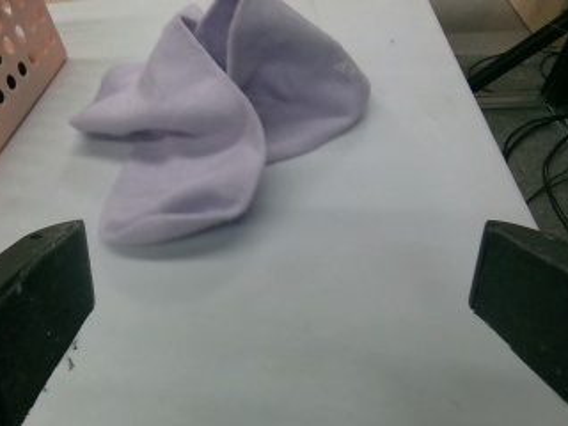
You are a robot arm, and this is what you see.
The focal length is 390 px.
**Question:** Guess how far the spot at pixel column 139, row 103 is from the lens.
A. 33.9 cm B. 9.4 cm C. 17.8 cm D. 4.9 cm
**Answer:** C

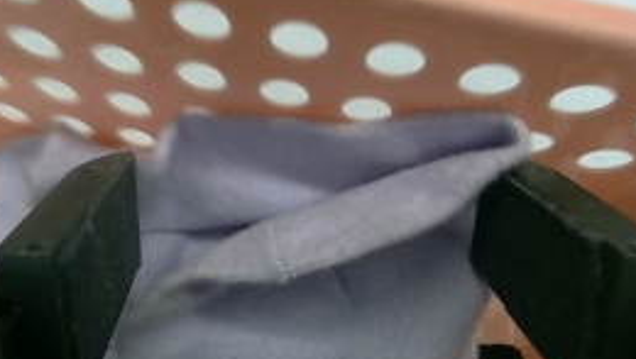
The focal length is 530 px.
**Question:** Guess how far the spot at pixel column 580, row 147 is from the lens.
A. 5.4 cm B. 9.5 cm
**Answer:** B

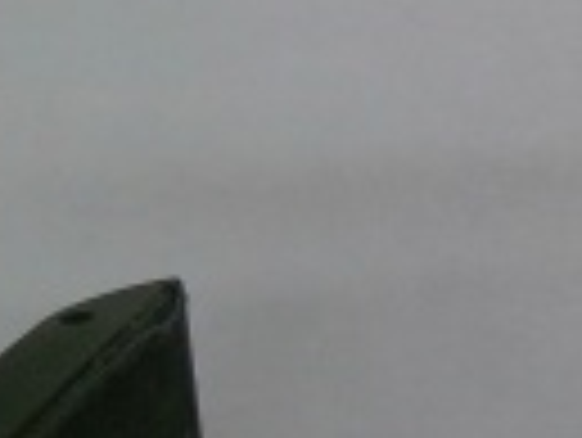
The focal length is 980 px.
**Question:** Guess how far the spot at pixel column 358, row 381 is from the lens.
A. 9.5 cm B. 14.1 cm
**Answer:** B

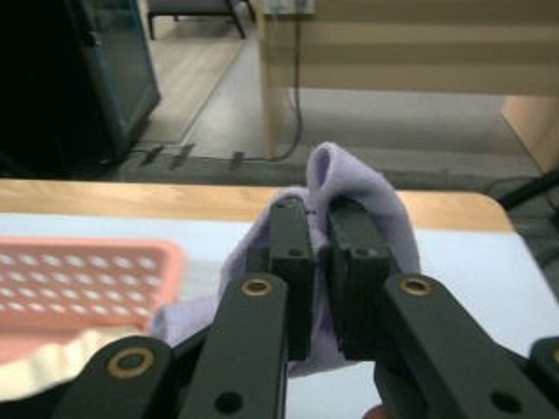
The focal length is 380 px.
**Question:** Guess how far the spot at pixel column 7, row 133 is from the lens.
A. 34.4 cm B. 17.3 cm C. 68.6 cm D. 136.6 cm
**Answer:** D

